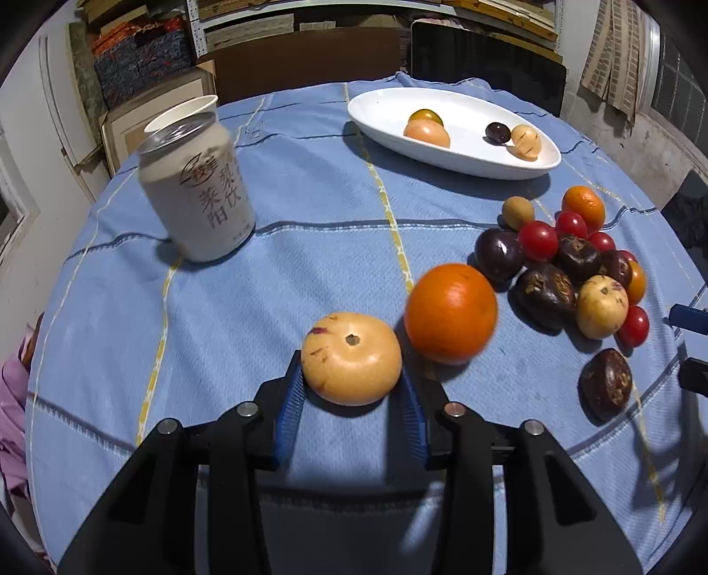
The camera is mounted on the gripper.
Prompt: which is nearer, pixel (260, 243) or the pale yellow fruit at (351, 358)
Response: the pale yellow fruit at (351, 358)

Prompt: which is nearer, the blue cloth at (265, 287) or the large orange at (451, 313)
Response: the large orange

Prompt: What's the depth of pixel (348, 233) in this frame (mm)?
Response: 180 mm

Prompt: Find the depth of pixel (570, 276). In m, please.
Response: 0.144 m

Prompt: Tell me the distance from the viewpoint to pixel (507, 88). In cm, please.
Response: 138.0 cm

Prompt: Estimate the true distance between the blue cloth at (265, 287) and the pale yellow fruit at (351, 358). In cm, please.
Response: 8.2 cm

